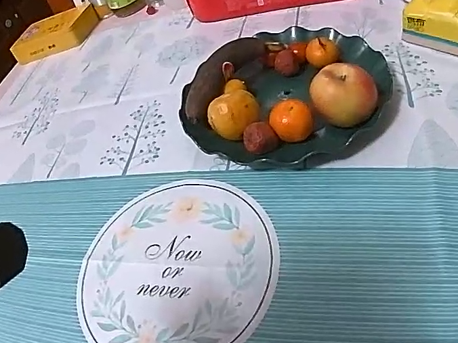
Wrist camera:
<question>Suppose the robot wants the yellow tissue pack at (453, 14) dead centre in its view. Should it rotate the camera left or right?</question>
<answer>Right</answer>
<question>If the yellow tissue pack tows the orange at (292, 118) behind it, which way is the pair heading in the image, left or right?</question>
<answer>Right</answer>
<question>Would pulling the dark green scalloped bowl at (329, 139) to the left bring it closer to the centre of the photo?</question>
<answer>Yes</answer>
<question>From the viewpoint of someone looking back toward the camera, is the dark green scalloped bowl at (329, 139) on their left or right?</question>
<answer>Left</answer>
